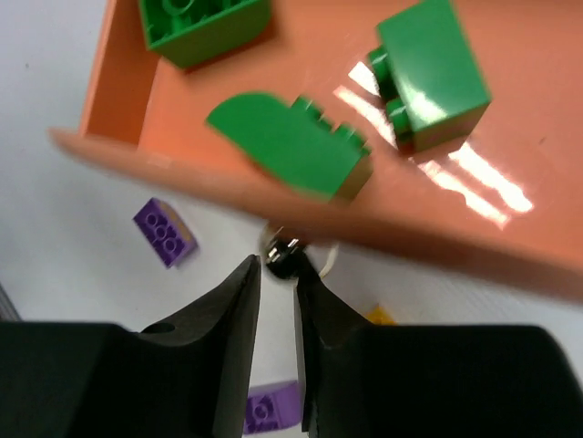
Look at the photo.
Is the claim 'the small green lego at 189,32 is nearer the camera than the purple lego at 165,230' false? no
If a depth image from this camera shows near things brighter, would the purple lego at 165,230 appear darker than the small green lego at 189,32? yes
